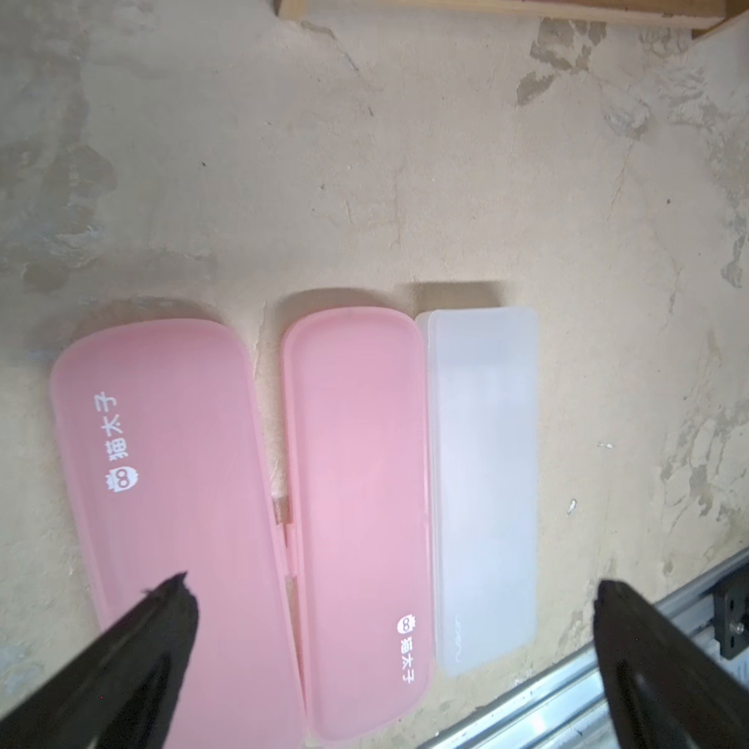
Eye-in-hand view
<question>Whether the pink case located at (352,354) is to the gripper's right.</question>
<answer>No</answer>
